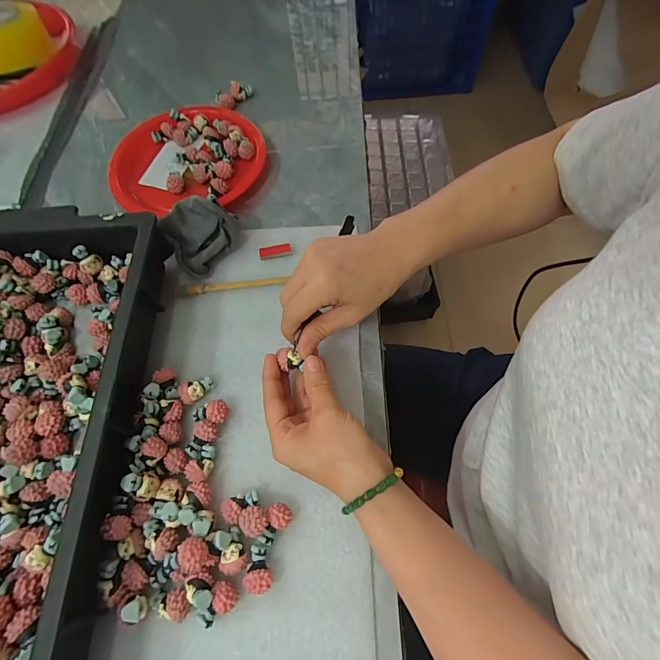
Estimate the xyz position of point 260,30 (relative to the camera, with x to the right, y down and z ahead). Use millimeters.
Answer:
(-109, -469, 587)

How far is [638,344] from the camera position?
0.191 meters

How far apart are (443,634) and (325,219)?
368 millimetres

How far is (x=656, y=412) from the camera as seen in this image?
18.1 centimetres

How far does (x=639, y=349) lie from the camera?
0.624 feet

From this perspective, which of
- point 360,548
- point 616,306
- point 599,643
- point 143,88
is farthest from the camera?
point 143,88

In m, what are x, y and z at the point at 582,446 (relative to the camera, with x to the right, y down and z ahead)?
(0.139, 0.064, 0.207)

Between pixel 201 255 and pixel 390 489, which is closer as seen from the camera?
pixel 390 489

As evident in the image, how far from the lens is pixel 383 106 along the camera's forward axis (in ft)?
5.663

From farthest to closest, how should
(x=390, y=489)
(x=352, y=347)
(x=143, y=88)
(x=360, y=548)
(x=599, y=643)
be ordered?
(x=143, y=88) > (x=352, y=347) > (x=360, y=548) > (x=390, y=489) > (x=599, y=643)

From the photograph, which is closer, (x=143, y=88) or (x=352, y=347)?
(x=352, y=347)

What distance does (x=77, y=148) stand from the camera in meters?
0.498

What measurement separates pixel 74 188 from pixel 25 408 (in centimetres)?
29.4

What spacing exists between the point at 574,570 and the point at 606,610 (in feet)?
0.065

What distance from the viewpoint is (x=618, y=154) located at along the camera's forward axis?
0.867 feet

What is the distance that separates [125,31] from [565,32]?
180.3 centimetres

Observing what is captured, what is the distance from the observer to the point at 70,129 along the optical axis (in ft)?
1.680

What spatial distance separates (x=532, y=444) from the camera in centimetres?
24.1

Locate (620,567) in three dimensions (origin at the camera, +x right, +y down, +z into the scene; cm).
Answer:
(13.2, 10.7, 17.0)

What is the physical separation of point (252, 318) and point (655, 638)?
12.85 inches

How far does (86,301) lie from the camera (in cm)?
36.9

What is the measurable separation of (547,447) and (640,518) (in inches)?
2.26

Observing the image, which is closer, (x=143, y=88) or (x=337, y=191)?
(x=337, y=191)
